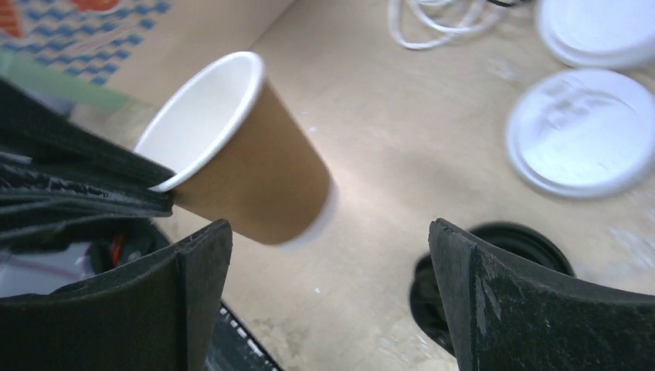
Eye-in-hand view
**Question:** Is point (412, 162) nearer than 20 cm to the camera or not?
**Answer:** Nope.

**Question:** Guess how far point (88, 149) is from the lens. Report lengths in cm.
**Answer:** Looks like 11.8 cm.

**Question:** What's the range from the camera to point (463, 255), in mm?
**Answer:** 110 mm or so.

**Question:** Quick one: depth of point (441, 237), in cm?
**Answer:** 13.2 cm.

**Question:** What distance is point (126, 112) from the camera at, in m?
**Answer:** I'd estimate 0.520 m.

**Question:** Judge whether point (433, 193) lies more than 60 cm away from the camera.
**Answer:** Nope.

